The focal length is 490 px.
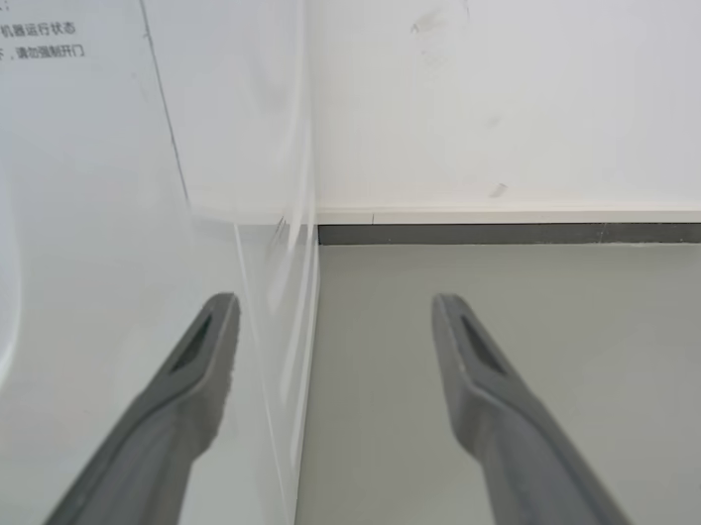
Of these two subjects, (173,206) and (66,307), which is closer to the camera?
(173,206)

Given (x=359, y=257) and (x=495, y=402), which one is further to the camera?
(x=359, y=257)

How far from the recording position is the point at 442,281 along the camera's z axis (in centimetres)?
81.3

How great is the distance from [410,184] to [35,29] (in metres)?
0.726

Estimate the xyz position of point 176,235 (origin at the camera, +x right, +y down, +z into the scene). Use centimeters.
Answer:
(-6.8, -1.1, 18.8)

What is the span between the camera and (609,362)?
0.664m

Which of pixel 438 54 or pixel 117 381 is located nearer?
pixel 117 381

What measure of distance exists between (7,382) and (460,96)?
0.691 meters

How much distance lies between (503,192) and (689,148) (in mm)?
287

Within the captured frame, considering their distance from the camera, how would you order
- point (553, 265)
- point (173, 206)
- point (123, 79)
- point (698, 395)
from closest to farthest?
1. point (123, 79)
2. point (173, 206)
3. point (698, 395)
4. point (553, 265)

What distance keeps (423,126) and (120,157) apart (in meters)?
0.668

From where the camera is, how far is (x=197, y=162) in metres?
0.189

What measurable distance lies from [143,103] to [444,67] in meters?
0.651

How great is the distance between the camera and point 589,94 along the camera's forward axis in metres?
0.745

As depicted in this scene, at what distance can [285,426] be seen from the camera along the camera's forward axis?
1.353ft

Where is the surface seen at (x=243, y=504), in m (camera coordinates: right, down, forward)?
(-0.071, 0.161, 0.315)

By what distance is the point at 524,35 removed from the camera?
70.3 centimetres

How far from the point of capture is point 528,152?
79.7cm

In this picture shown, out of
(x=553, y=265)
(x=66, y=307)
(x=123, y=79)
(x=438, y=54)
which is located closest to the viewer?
(x=123, y=79)

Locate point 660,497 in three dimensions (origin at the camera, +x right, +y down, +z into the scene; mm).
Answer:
(323, 245, 506)

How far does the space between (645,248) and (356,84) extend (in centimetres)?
57.7

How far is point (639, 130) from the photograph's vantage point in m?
0.772

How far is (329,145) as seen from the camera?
2.646ft
